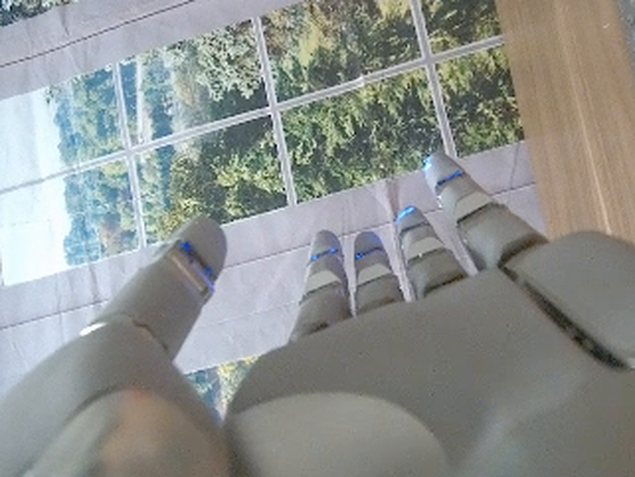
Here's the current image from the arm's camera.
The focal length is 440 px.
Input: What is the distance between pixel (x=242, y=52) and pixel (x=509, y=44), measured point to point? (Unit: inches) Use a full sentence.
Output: distance from pixel (x=242, y=52) to pixel (x=509, y=44) is roughly 13.1 in
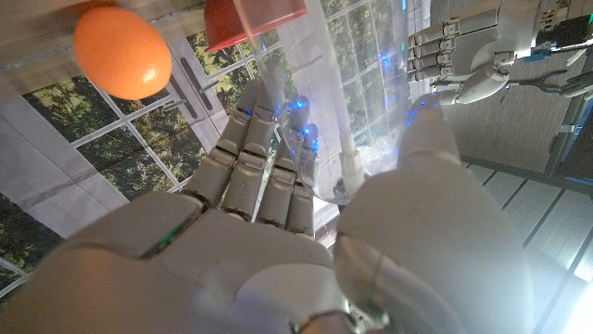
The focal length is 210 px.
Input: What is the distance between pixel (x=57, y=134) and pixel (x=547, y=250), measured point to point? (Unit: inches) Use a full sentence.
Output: distance from pixel (x=57, y=134) to pixel (x=547, y=250) is roughly 87.7 in
